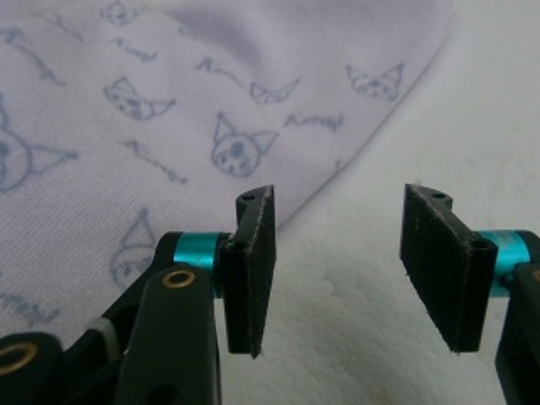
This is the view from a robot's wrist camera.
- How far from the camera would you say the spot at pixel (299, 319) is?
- Approximately 0.126 m
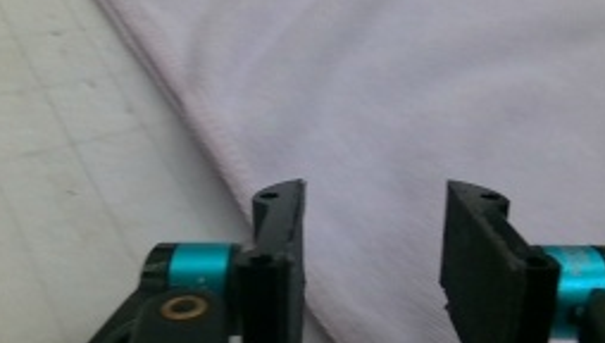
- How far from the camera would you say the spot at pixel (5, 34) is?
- Approximately 0.163 m
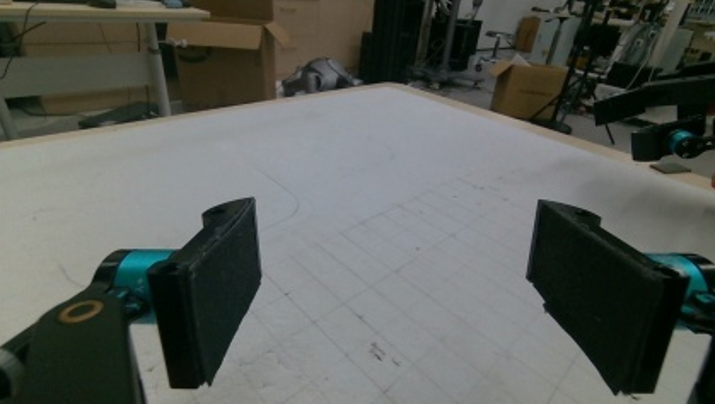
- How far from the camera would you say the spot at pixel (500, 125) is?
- Approximately 0.477 m
